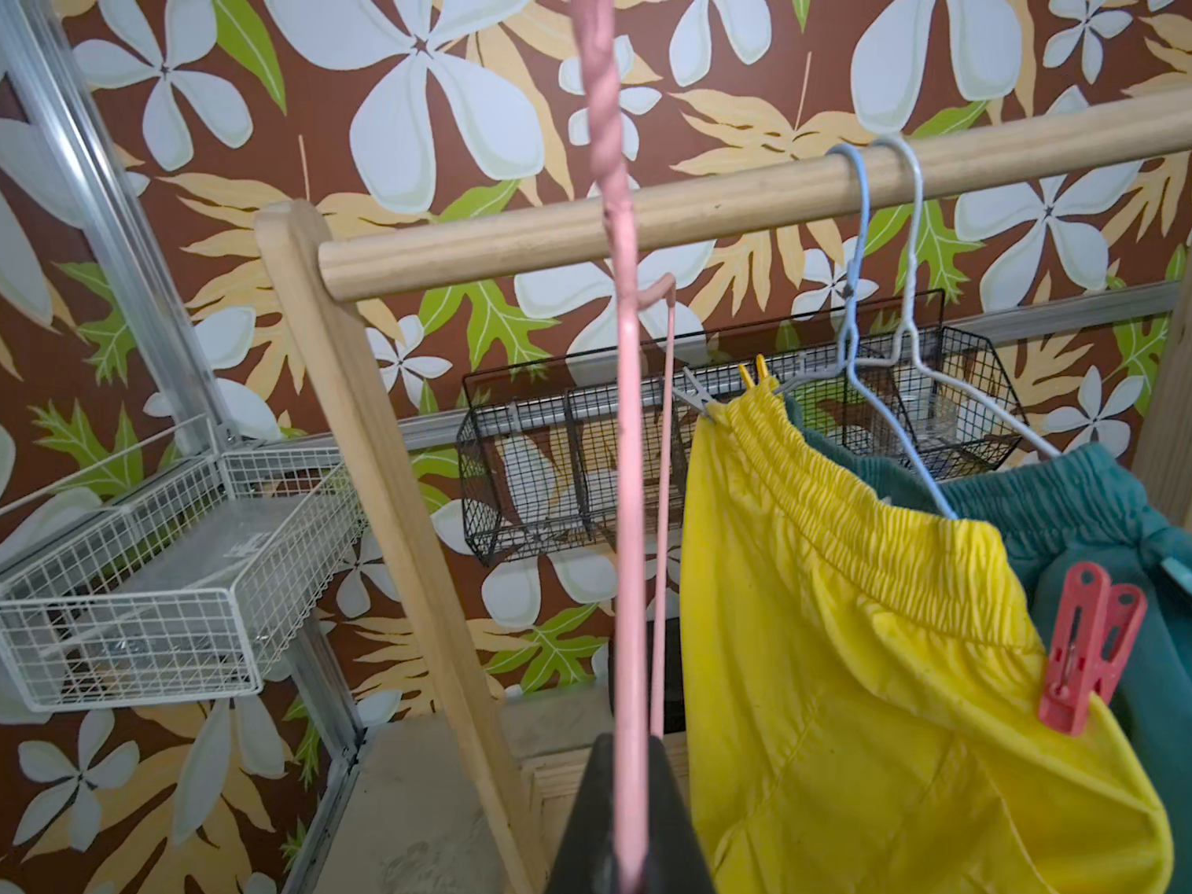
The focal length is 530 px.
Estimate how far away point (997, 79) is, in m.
0.556
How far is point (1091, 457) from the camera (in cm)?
21.6
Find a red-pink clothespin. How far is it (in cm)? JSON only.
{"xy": [1098, 607], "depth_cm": 18.2}
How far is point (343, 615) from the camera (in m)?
0.706
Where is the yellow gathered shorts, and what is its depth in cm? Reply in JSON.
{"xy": [898, 814], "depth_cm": 26.5}
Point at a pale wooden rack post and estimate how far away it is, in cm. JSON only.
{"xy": [720, 207], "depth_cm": 26.4}
